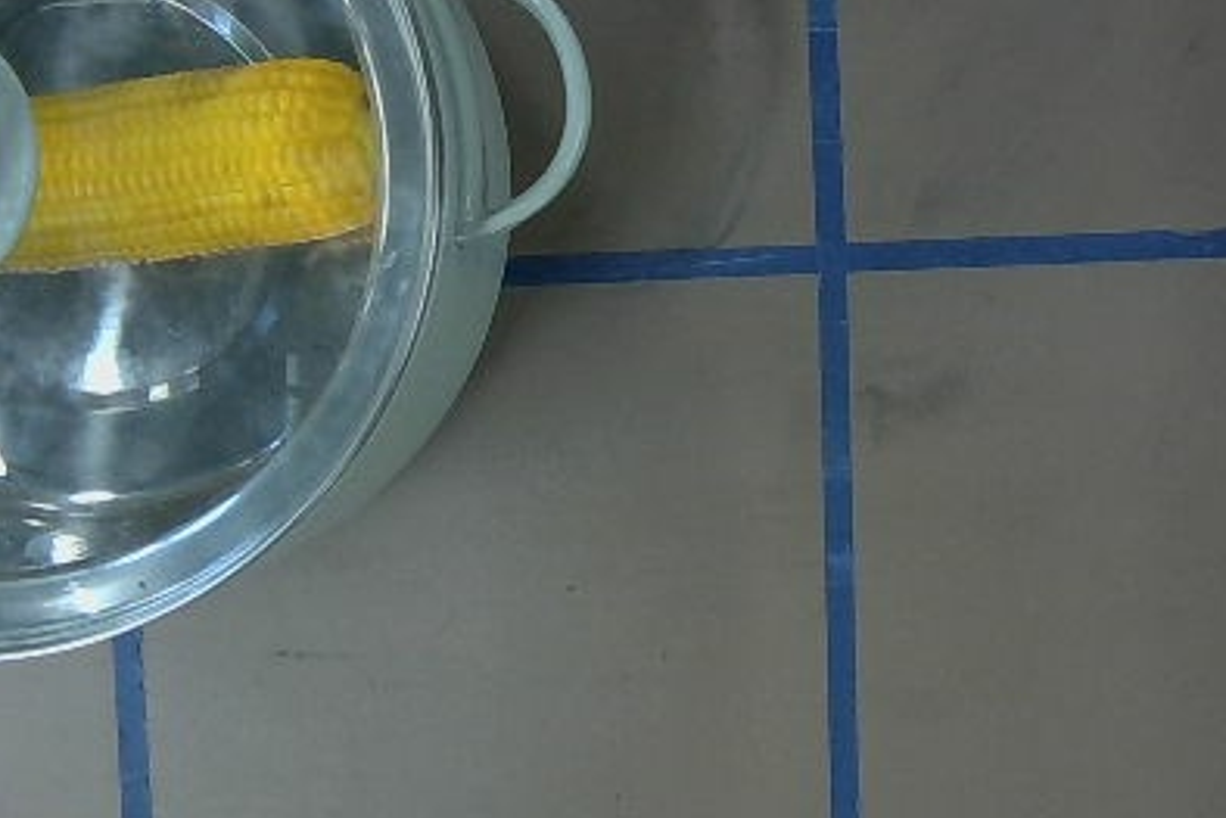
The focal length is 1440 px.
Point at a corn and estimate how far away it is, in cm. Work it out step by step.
Location: (250, 157)
Edge pixels: (175, 76), (197, 252)
Apparent size = √((197 − 175)² + (252 − 76)²) = 177 px
True size ≈ 4.8 cm
Depth = focal length × true size ÷ apparent size = 1440 × 4.8 ÷ 177 = 39.1 cm
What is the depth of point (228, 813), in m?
0.494
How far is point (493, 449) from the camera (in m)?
0.486
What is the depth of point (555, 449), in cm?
48.7
